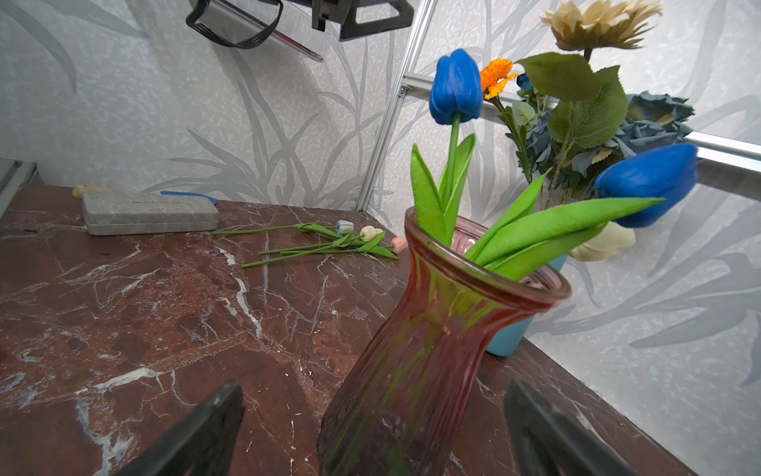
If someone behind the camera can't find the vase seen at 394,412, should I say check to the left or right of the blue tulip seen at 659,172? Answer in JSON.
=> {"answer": "left"}
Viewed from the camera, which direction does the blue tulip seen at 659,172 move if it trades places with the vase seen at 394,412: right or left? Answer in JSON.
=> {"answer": "left"}
